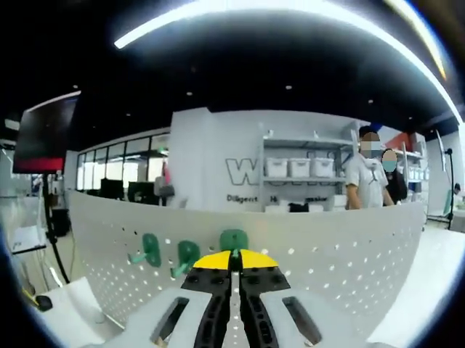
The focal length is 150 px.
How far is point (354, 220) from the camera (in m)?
0.124
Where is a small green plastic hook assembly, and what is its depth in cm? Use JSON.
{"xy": [234, 239], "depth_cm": 13.3}
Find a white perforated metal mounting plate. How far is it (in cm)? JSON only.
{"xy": [327, 268], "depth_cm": 12.5}
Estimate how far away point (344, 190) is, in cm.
221.8
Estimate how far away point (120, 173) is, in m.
3.587
